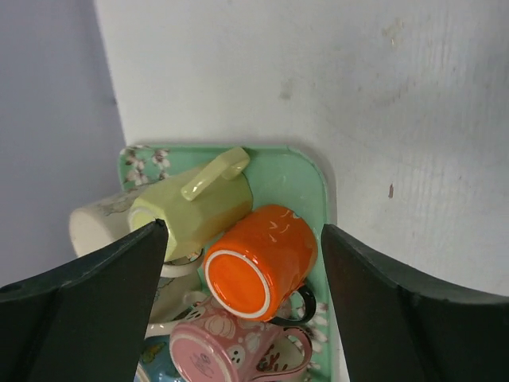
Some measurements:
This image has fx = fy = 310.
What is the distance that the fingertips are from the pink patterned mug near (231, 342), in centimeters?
18.5
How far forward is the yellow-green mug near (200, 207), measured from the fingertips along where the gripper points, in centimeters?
9.0
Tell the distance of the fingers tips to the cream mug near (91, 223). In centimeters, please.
25.0
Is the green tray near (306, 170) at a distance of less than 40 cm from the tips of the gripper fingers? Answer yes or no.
yes
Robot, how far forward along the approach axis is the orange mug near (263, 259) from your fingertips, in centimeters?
4.3
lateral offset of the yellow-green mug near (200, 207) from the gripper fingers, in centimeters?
left by 4.5
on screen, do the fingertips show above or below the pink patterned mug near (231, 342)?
above
